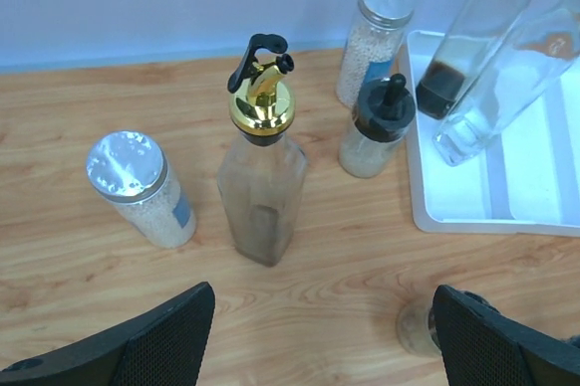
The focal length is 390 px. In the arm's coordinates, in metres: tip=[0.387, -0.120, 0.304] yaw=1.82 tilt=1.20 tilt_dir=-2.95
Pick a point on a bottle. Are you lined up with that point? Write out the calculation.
Bottle: pixel (262, 171)
Going straight down, the gripper lands at: (289, 347)
Error right in the picture ≈ -0.030 m
Error up in the picture ≈ 0.093 m
Picture right, in the arm's axes = (cos(yaw), sin(yaw)) = (cos(1.82), sin(1.82)) = (-0.247, 0.969)
Picture up, in the arm's axes = (-sin(yaw), cos(yaw)) = (-0.969, -0.247)
Move = error right · picture right + error up · picture up = -0.030 · (-0.247, 0.969) + 0.093 · (-0.969, -0.247) = (-0.083, -0.052) m
New position = tip + move = (0.387, -0.120) + (-0.083, -0.052) = (0.304, -0.172) m
Distance to move = √((-0.083)² + (-0.052)²) = 0.098 m
Lined up (within 0.02 m)? 0.098 ≥ 0.02, so no
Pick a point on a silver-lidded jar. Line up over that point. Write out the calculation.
Silver-lidded jar: pixel (130, 171)
Going straight down, the gripper lands at: (289, 347)
Error right in the picture ≈ -0.132 m
Error up in the picture ≈ 0.117 m
Picture right, in the arm's axes = (cos(yaw), sin(yaw)) = (cos(1.82), sin(1.82)) = (-0.247, 0.969)
Picture up, in the arm's axes = (-sin(yaw), cos(yaw)) = (-0.969, -0.247)
Move = error right · picture right + error up · picture up = -0.132 · (-0.247, 0.969) + 0.117 · (-0.969, -0.247) = (-0.081, -0.157) m
New position = tip + move = (0.387, -0.120) + (-0.081, -0.157) = (0.306, -0.277) m
Distance to move = √((-0.081)² + (-0.157)²) = 0.177 m
Lined up before moving (within 0.02 m)? 0.177 ≥ 0.02, so no
